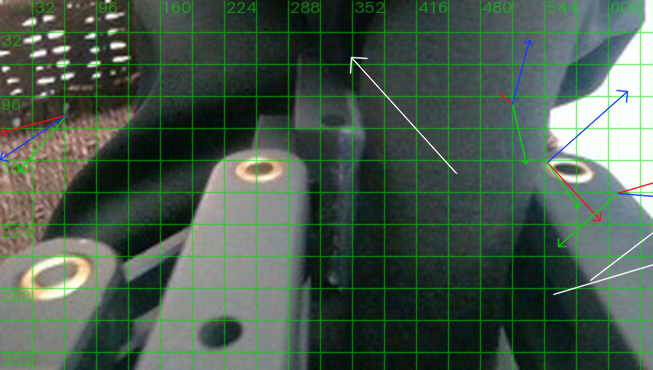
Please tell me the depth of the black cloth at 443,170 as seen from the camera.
The camera sees the black cloth at 443,170 at a depth of 7.7 centimeters.

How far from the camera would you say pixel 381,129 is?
By my estimate, pixel 381,129 is 8.1 centimeters from the camera.

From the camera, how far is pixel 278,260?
In camera coordinates, pixel 278,260 has a depth of 6.4 centimeters.

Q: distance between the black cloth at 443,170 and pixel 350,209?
The distance of the black cloth at 443,170 from pixel 350,209 is about 1.8 centimeters.

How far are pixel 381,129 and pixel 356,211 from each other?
Pixel 381,129 and pixel 356,211 sit about 1.5 centimeters from each other.

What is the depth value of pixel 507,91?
The camera is separated from pixel 507,91 by 7.4 centimeters.

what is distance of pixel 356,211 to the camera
Pixel 356,211 is at a depth of 8.8 centimeters.

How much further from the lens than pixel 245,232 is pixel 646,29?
The depth of pixel 646,29 exceeds that of pixel 245,232 by 32.8 centimeters.

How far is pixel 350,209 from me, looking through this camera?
The depth of pixel 350,209 is 8.8 centimeters.

